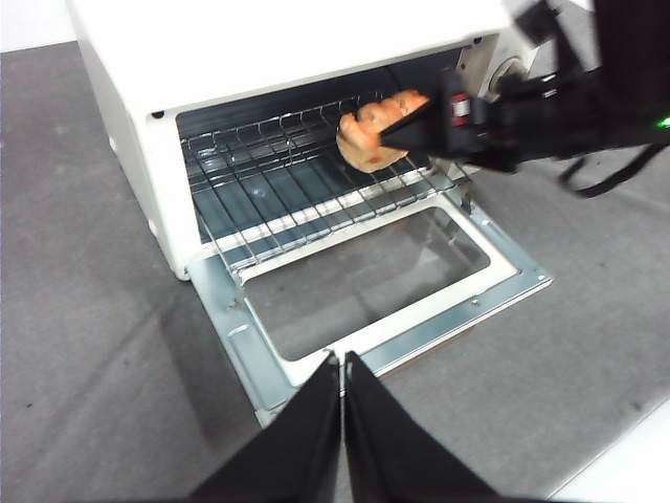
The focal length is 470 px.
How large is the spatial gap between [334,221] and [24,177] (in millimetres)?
326

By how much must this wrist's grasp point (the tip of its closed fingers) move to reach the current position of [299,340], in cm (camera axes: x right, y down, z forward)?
(-3.9, 4.8, 29.3)

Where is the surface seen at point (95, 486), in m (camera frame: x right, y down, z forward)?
(-0.170, 0.162, 0.328)

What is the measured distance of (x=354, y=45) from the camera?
337mm

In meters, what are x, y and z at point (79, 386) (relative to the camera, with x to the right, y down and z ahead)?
(-0.204, 0.104, 0.369)

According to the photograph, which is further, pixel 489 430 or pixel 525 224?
pixel 525 224

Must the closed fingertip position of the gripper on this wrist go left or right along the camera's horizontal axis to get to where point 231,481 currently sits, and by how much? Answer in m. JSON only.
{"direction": "left", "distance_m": 0.017}

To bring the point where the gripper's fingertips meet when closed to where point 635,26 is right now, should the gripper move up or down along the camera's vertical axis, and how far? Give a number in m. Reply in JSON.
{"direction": "up", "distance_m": 0.157}

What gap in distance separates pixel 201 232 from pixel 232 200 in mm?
60

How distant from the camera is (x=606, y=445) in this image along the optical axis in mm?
391

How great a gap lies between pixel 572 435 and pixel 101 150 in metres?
0.546

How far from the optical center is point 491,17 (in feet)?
1.273

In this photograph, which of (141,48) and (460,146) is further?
(460,146)

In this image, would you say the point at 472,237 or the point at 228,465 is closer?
the point at 228,465

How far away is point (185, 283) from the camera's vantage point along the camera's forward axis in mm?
438

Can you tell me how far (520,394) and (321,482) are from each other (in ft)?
1.220

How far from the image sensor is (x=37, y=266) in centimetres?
43.1

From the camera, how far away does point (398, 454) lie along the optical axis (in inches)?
2.93

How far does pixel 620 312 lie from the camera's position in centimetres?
47.9

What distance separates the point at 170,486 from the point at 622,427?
36.3 centimetres

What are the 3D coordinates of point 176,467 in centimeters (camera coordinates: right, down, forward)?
(-11.9, 15.5, 34.2)

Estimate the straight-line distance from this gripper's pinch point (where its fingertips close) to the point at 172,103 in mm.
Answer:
221

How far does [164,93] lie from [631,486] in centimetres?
44.2

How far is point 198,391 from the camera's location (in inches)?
14.85

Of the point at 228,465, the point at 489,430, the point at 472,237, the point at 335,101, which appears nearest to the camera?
the point at 228,465

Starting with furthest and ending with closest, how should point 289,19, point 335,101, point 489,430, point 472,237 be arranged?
point 335,101 → point 472,237 → point 489,430 → point 289,19

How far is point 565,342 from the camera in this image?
0.449 metres
